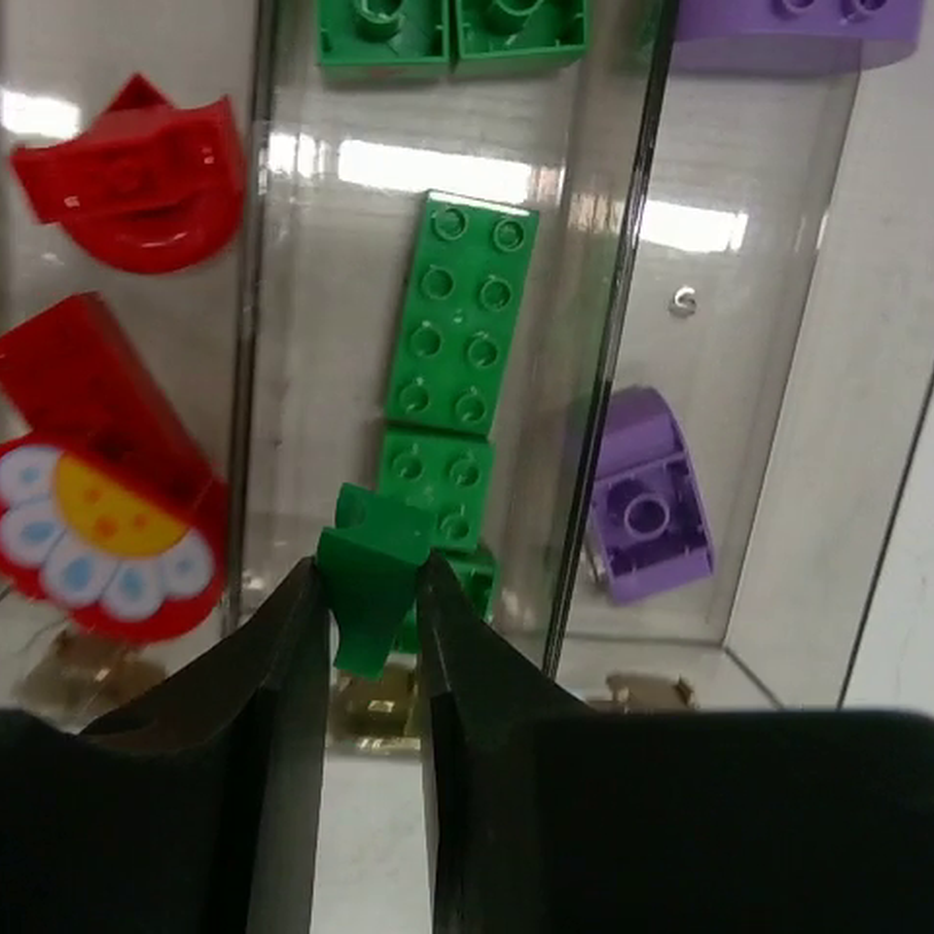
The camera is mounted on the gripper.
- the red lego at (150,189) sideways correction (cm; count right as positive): -5
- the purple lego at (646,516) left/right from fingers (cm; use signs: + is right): 8
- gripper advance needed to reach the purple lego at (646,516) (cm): 5
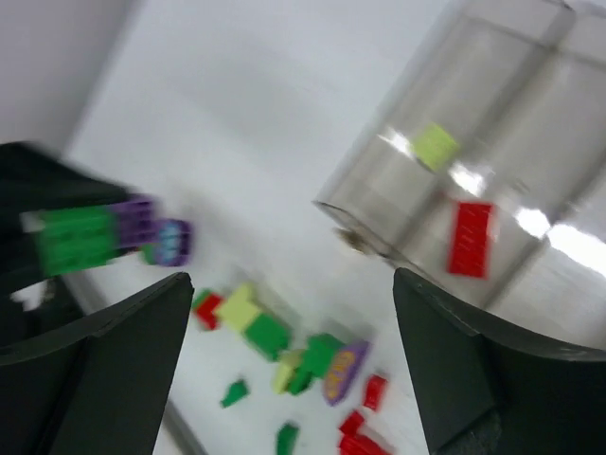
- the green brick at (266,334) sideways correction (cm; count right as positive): -3
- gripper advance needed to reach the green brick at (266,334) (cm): 9
